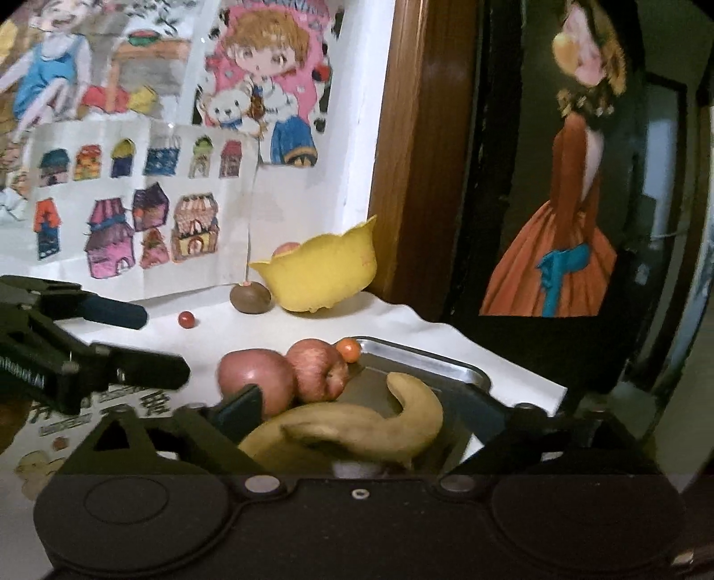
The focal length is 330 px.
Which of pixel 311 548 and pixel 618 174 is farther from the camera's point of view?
pixel 618 174

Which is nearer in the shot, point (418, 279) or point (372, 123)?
point (372, 123)

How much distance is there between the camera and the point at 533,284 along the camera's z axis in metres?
0.878

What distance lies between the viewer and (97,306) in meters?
0.188

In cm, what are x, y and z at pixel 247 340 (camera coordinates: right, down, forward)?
(-15.7, 4.6, 44.2)

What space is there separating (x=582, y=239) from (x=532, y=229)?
24.0 cm

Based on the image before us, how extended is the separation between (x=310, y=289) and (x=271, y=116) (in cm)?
30.7

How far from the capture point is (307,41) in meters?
0.450

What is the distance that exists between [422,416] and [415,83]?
21.60 inches

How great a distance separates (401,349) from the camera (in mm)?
435

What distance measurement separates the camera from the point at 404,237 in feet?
2.078

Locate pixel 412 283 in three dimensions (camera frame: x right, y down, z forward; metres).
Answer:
(0.110, -0.050, 0.714)

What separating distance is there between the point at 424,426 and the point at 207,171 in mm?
459

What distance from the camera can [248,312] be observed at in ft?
1.685

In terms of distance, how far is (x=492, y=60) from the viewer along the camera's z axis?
58.9 cm

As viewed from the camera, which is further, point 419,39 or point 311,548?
point 419,39

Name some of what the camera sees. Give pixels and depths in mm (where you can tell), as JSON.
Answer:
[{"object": "bananas", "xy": [379, 428], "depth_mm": 259}, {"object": "orange", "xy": [349, 348]}]

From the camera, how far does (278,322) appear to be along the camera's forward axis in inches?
19.74
